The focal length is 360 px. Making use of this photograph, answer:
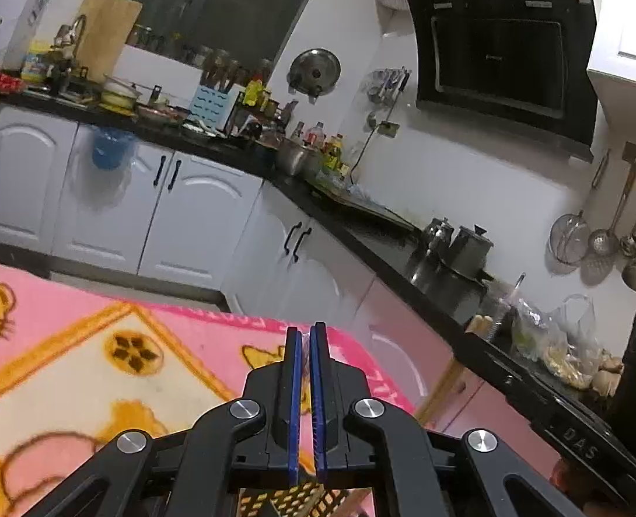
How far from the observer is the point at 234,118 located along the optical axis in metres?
1.791

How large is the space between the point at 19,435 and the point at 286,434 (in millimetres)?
369

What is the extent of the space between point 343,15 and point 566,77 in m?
1.463

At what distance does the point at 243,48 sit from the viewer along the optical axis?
173.8 cm

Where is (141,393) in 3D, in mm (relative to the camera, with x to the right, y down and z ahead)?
(-220, 171, 392)

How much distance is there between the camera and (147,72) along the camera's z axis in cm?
150.7

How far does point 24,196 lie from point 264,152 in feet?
3.717

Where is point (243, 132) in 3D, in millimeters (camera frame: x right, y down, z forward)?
(-386, -661, 1784)

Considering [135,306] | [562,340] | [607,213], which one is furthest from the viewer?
[607,213]

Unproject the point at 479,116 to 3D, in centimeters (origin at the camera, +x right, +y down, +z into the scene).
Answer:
(64.9, -55.8, 125.4)

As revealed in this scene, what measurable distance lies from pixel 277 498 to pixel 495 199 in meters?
1.275

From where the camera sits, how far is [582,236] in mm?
903

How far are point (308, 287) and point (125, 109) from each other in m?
1.138

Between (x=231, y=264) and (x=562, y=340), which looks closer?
(x=562, y=340)

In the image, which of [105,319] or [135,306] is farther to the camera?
[135,306]

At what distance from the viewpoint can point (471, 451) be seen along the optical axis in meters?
0.063

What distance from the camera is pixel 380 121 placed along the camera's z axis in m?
1.840

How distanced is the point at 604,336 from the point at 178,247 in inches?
64.80

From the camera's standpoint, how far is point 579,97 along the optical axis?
0.831 metres

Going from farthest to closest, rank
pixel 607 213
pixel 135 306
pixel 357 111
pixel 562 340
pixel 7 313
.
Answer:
1. pixel 357 111
2. pixel 607 213
3. pixel 562 340
4. pixel 135 306
5. pixel 7 313

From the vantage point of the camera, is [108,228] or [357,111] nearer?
[108,228]

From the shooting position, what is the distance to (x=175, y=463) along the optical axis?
62 millimetres

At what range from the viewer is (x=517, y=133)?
3.834 ft
